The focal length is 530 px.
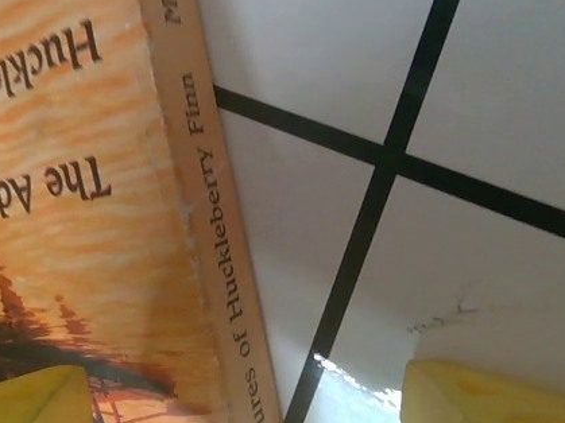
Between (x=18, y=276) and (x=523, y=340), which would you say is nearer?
(x=523, y=340)

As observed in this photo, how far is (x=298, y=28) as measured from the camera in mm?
95

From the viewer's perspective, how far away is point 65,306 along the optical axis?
108 millimetres

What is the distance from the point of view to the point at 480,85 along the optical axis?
84mm

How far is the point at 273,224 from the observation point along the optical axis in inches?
4.12

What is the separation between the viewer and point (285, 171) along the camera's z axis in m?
0.10

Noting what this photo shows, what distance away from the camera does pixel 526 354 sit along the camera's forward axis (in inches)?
3.45

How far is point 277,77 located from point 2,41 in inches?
2.24

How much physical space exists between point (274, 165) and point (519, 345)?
5.1cm

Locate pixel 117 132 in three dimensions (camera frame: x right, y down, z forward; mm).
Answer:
(-30, -14, 94)

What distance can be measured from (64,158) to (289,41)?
0.160ft

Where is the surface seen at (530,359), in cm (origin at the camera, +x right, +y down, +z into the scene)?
(3.9, 2.3, 8.8)

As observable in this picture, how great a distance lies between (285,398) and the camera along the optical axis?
110 millimetres

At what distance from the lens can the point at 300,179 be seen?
100mm

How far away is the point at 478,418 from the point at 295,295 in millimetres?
41

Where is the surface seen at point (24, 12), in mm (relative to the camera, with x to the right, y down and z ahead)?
(-50, -39, 98)

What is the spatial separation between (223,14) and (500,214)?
0.202ft

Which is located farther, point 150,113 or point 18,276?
point 18,276

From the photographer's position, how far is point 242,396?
0.10 m

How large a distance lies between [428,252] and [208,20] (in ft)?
0.20
